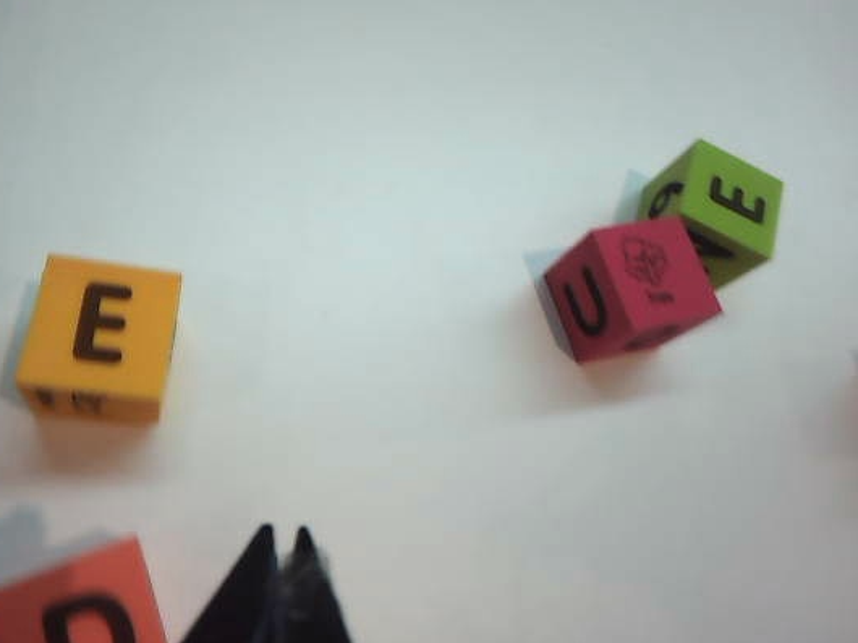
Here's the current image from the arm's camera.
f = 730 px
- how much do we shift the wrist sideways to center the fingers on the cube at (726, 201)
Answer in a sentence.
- The left/right displacement of the cube at (726, 201) relative to the tool tip is 7.6 inches right.
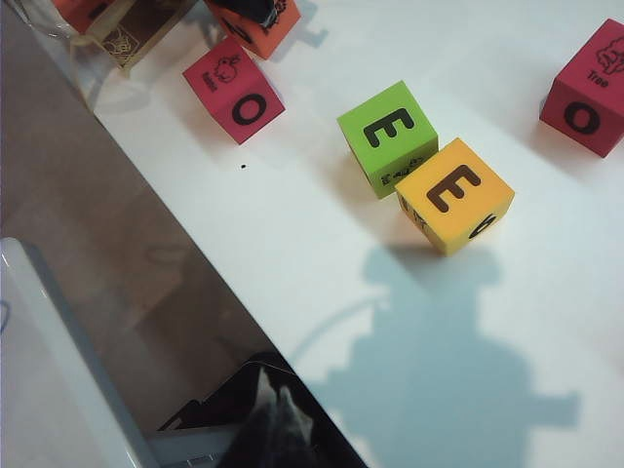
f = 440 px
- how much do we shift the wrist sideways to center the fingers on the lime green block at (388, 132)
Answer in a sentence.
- The left/right displacement of the lime green block at (388, 132) relative to the tool tip is 2.0 inches right.
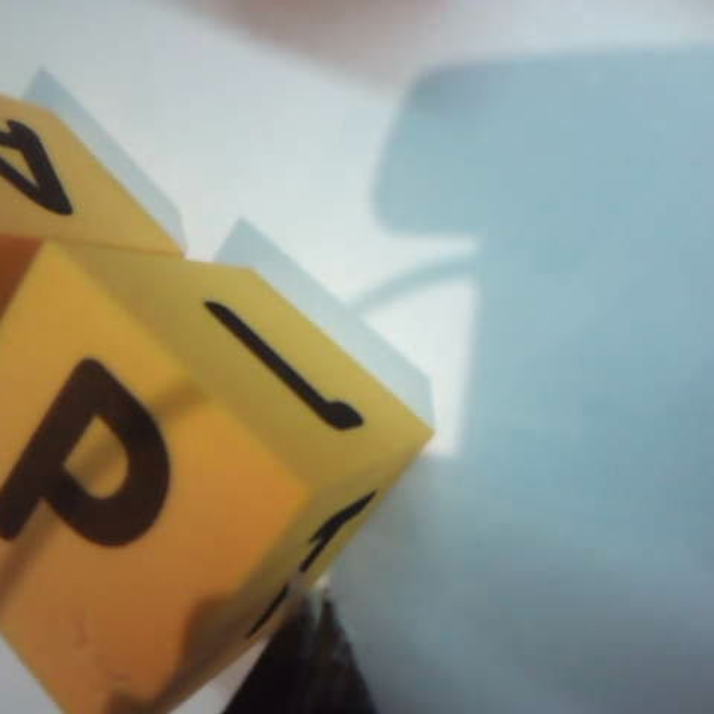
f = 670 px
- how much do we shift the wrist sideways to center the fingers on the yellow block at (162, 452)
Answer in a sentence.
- The left/right displacement of the yellow block at (162, 452) relative to the tool tip is 0.7 inches left.
